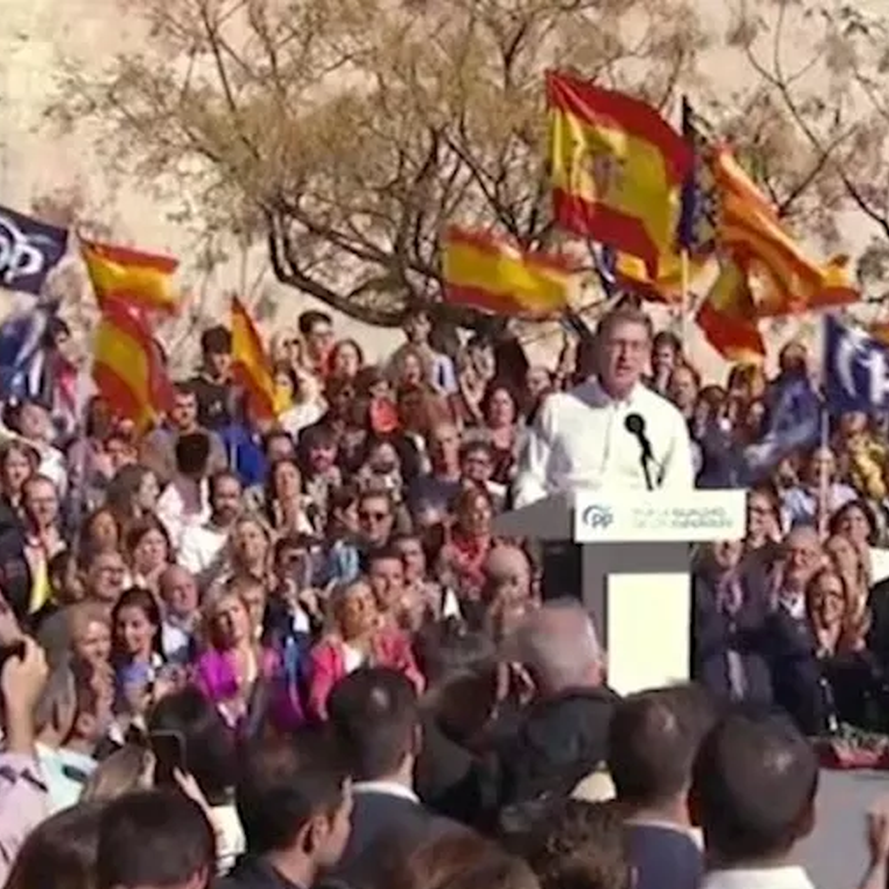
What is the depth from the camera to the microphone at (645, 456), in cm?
1154.7
